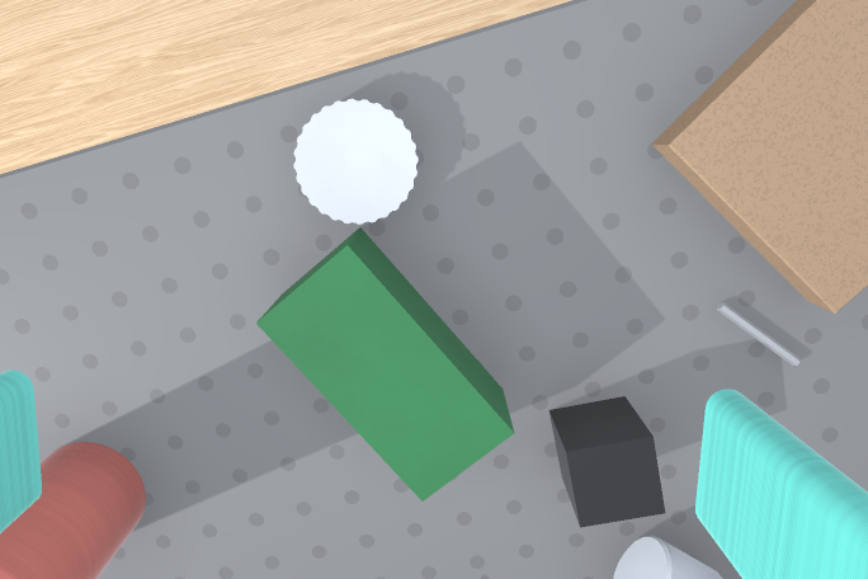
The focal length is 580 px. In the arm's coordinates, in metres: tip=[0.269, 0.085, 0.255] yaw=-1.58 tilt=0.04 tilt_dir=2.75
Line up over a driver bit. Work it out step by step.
Driver bit: at (758, 334)
Going straight down, the gripper lands at: (408, 241)
Offset right in the picture ≈ 0.158 m
Offset up in the picture ≈ -0.039 m
Picture right, in the arm's axes = (cos(yaw), sin(yaw)) = (cos(-1.58), sin(-1.58)) = (-0.009, -1.000)
Picture up, in the arm's axes = (-sin(yaw), cos(yaw)) = (1.000, -0.009)
Move = offset right × picture right + offset up × picture up = 0.158 × (-0.009, -1.000) + (-0.039) × (1.000, -0.009) = (-0.040, -0.158) m
Goal = tip + move = (0.269, 0.085) + (-0.040, -0.158) = (0.229, -0.073) m
Distance to move = √((-0.040)² + (-0.158)²) = 0.163 m
Lined up to begin with (within 0.02 m)? 0.163 ≥ 0.02, so no
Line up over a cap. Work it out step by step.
Cap: at (355, 161)
Going straight down, the gripper lands at: (408, 241)
Offset right in the picture ≈ -0.022 m
Offset up in the picture ≈ 0.036 m
Picture right, in the arm's axes = (cos(yaw), sin(yaw)) = (cos(-1.58), sin(-1.58)) = (-0.009, -1.000)
Picture up, in the arm's axes = (-sin(yaw), cos(yaw)) = (1.000, -0.009)
Move = offset right × picture right + offset up × picture up = -0.022 × (-0.009, -1.000) + 0.036 × (1.000, -0.009) = (0.036, 0.022) m
Goal = tip + move = (0.269, 0.085) + (0.036, 0.022) = (0.305, 0.107) m
Distance to move = √(0.036² + 0.022²) = 0.042 m
Lined up to begin with (within 0.02 m)? 0.042 ≥ 0.02, so no
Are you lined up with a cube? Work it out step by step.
Cube: at (607, 461)
Going straight down, the gripper lands at: (408, 241)
Offset right in the picture ≈ 0.086 m
Offset up in the picture ≈ -0.084 m
Picture right, in the arm's axes = (cos(yaw), sin(yaw)) = (cos(-1.58), sin(-1.58)) = (-0.009, -1.000)
Picture up, in the arm's axes = (-sin(yaw), cos(yaw)) = (1.000, -0.009)
Move = offset right × picture right + offset up × picture up = 0.086 × (-0.009, -1.000) + (-0.084) × (1.000, -0.009) = (-0.085, -0.085) m
Goal = tip + move = (0.269, 0.085) + (-0.085, -0.085) = (0.184, 0.000) m
Distance to move = √((-0.085)² + (-0.085)²) = 0.120 m
Lined up (within 0.02 m)? 0.120 ≥ 0.02, so no
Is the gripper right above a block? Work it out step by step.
Block: at (390, 366)
Going straight down, the gripper lands at: (408, 241)
Offset right in the picture ≈ -0.005 m
Offset up in the picture ≈ -0.043 m
Picture right, in the arm's axes = (cos(yaw), sin(yaw)) = (cos(-1.58), sin(-1.58)) = (-0.009, -1.000)
Picture up, in the arm's axes = (-sin(yaw), cos(yaw)) = (1.000, -0.009)
Move = offset right × picture right + offset up × picture up = -0.005 × (-0.009, -1.000) + (-0.043) × (1.000, -0.009) = (-0.043, 0.005) m
Goal = tip + move = (0.269, 0.085) + (-0.043, 0.005) = (0.226, 0.090) m
Distance to move = √((-0.043)² + 0.005²) = 0.043 m
Lined up (within 0.02 m)? 0.043 ≥ 0.02, so no
